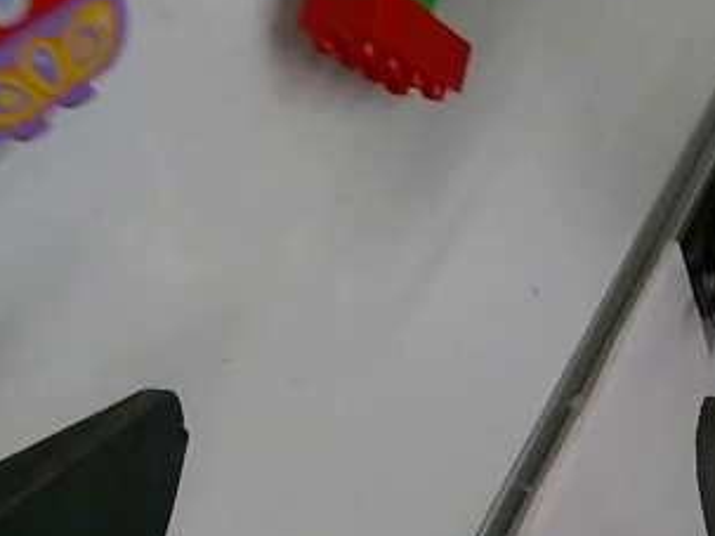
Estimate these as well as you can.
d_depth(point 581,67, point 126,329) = 0.188 meters
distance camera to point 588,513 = 0.549 meters
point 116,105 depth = 0.294 meters
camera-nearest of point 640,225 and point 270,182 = point 270,182
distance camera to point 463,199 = 0.428 meters
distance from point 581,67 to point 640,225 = 0.124 meters
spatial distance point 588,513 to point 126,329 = 0.350 meters
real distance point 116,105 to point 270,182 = 0.066 meters
